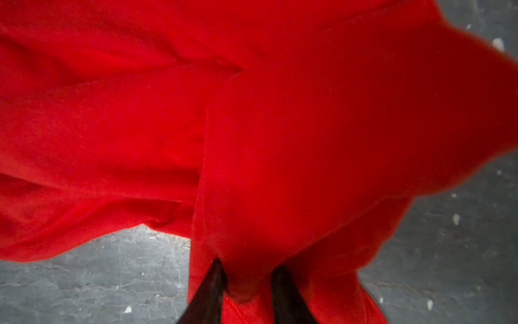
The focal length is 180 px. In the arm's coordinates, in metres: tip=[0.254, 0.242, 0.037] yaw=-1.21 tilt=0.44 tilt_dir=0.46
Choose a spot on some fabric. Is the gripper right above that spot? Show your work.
Fabric: pixel (139, 82)
Going straight down, the gripper lands at: (248, 239)
Gap right in the picture ≈ -0.054 m
Gap up in the picture ≈ 0.089 m
Picture right, in the arm's axes = (cos(yaw), sin(yaw)) = (cos(-1.21), sin(-1.21)) = (0.353, -0.936)
Picture up, in the arm's axes = (-sin(yaw), cos(yaw)) = (0.936, 0.353)
Move = gap right × picture right + gap up × picture up = -0.054 × (0.353, -0.936) + 0.089 × (0.936, 0.353) = (0.064, 0.082) m
Goal = tip + move = (0.254, 0.242) + (0.064, 0.082) = (0.318, 0.324) m
Distance to move = √(0.064² + 0.082²) = 0.104 m
Lined up (within 0.02 m)? 0.104 ≥ 0.02, so no
